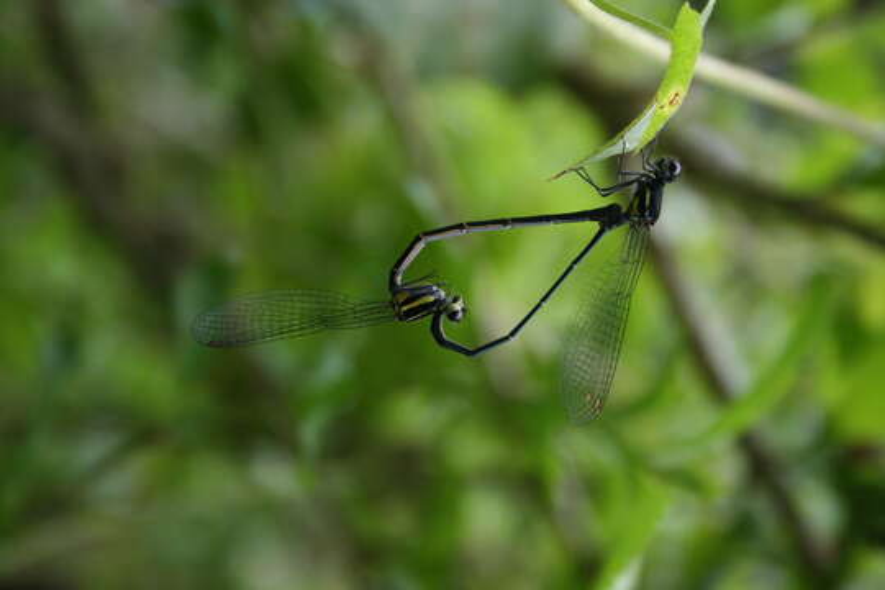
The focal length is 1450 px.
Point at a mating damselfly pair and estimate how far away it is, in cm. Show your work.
Location: (451, 307)
Edges: (195, 336), (641, 267)
Size in the image = √((641 - 195)² + (336 - 267)²) = 451 px
Real size ≈ 4.8 cm
Depth = focal length × real size / size in the image = 1450 × 4.8 / 451 = 15.4 cm
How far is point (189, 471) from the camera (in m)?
0.197
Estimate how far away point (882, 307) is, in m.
0.188
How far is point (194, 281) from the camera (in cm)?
15.6
